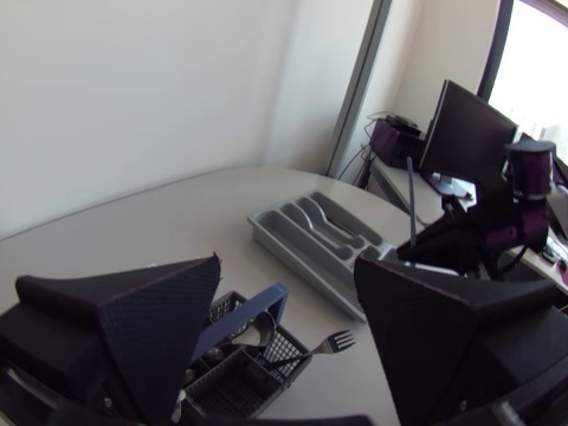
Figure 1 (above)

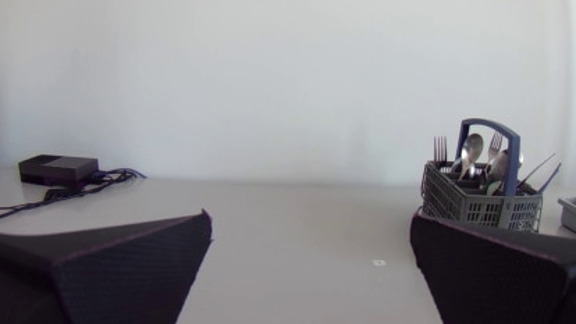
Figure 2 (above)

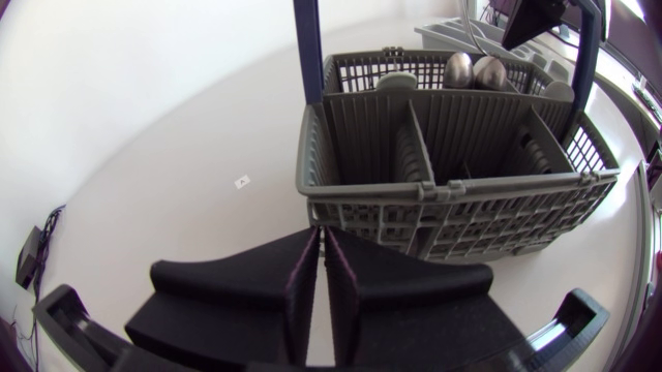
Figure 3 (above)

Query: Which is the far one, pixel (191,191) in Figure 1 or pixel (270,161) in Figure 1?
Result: In terms of distance to the camera, between pixel (191,191) in Figure 1 and pixel (270,161) in Figure 1 the larger belongs to pixel (270,161) in Figure 1.
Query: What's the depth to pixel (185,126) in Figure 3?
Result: The distance between the lens and pixel (185,126) in Figure 3 is 16.1 inches.
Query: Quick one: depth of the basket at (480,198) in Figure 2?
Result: The z-distance from the camera to the basket at (480,198) in Figure 2 is 15.0 inches.
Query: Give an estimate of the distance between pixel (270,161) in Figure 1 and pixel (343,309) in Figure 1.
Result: The distance separating pixel (270,161) in Figure 1 and pixel (343,309) in Figure 1 is roughly 29.6 inches.
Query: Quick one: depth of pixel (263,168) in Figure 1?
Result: Measured from the camera, pixel (263,168) in Figure 1 is 38.9 inches away.
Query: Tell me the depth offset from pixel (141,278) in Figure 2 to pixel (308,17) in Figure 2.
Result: Compared with pixel (141,278) in Figure 2, pixel (308,17) in Figure 2 is farther from the lens by 26.0 inches.
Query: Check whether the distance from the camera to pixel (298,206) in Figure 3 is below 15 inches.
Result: Yes.
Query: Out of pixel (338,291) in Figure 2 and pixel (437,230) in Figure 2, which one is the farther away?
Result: Between pixel (338,291) in Figure 2 and pixel (437,230) in Figure 2, the more distant from the lens is pixel (338,291) in Figure 2.
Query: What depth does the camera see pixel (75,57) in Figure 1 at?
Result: Pixel (75,57) in Figure 1 is at a depth of 14.4 inches.
